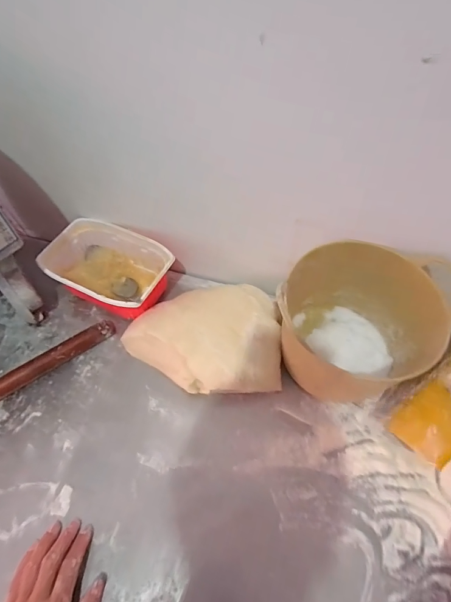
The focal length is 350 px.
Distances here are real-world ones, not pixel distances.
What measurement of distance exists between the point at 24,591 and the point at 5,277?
387 millimetres

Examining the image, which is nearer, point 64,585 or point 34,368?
point 64,585

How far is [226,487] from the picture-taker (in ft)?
1.514

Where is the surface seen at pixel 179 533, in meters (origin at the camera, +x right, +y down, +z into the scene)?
(-0.057, 0.290, 0.435)

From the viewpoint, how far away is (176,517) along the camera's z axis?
44.4 cm

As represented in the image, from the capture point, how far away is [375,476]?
467 mm

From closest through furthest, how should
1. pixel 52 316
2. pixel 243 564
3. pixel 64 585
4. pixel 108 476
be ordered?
pixel 64 585, pixel 243 564, pixel 108 476, pixel 52 316

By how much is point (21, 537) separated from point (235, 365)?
337 mm

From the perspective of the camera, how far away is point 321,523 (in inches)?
17.22

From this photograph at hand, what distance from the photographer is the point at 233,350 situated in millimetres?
493

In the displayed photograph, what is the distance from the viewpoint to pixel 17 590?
38.0cm

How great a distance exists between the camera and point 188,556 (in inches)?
16.65

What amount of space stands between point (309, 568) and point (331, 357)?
275 millimetres

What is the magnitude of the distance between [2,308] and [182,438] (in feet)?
1.291

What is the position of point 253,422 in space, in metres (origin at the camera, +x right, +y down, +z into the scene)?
(0.041, 0.178, 0.509)

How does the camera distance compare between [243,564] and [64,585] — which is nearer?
[64,585]

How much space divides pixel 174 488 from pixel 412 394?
34.3 cm

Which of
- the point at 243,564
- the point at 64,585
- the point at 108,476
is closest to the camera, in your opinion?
the point at 64,585

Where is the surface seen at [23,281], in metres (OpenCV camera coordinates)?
(-0.312, -0.030, 0.539)

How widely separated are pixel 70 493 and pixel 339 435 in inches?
14.70

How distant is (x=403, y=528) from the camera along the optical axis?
1.421 ft

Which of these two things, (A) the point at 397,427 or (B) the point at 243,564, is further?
(A) the point at 397,427

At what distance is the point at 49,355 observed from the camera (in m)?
0.533
